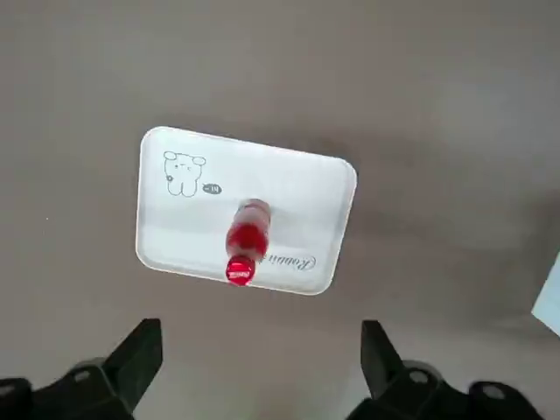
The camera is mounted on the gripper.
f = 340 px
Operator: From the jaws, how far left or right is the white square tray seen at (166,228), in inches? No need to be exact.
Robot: Estimate: 7 in to the left.
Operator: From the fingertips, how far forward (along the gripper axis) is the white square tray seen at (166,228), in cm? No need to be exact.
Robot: Something like 36 cm.
